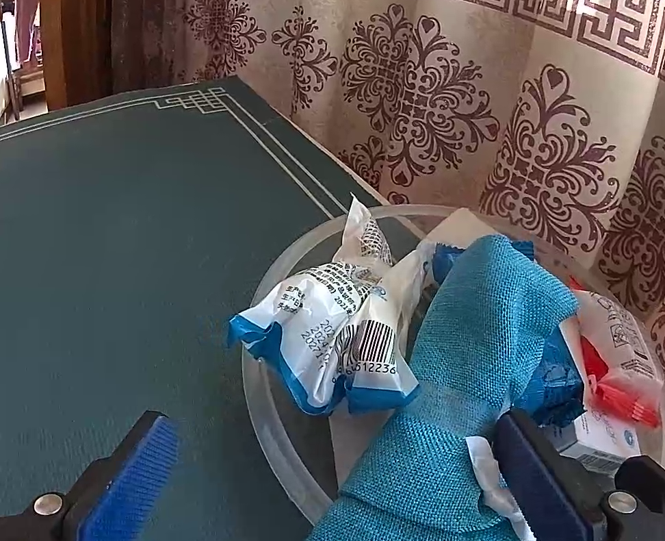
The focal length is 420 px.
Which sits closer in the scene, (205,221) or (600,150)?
(600,150)

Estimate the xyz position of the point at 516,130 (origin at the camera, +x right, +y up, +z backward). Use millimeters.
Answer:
(114, 89, -237)

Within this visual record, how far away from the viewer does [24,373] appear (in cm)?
16.4

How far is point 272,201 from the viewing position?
0.29 meters

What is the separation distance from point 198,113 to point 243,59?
19.7 cm

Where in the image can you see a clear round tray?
(280, 466)

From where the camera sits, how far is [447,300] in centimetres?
13.0

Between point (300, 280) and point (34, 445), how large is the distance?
14.2 cm

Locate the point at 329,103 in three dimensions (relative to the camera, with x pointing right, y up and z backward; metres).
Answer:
(-0.003, 0.172, -0.409)

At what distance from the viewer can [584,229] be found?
9.05 inches

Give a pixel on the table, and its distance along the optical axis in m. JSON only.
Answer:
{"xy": [27, 260], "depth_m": 0.217}

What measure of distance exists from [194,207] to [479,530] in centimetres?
25.7

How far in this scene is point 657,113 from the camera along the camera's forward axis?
0.20 m

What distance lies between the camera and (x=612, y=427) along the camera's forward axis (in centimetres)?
15.4

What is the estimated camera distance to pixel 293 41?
520 millimetres

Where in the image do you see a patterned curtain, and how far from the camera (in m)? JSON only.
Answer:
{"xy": [540, 89], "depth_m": 0.209}

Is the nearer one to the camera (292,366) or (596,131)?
(292,366)

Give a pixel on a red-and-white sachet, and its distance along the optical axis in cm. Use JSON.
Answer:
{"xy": [616, 376], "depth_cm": 14.9}

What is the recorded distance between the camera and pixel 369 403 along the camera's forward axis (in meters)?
0.12

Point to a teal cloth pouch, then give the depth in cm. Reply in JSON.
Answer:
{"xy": [465, 363], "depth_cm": 11.6}

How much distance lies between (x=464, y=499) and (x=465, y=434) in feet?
0.06

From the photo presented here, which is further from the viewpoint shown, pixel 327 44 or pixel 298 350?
pixel 327 44

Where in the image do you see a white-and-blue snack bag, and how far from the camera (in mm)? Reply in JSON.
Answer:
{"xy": [335, 335], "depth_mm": 132}
